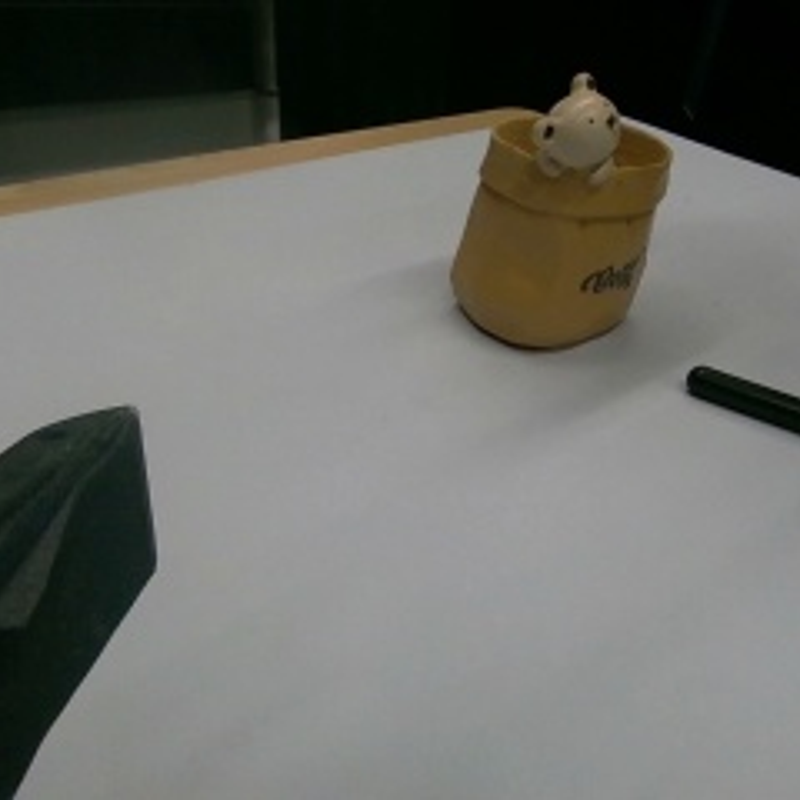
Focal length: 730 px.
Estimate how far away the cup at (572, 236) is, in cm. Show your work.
Real span ~ 7.4 cm
Endpoints: (472, 208), (645, 257)
Span in pixels = sqrt((645 - 472)**2 + (257 - 208)**2) = 180 px
Distance = focal length * real span / span in pixels = 730 * 7.4 / 180 = 30.0 cm
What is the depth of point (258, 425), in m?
0.250
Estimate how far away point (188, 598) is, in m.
0.190
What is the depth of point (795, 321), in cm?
34.9
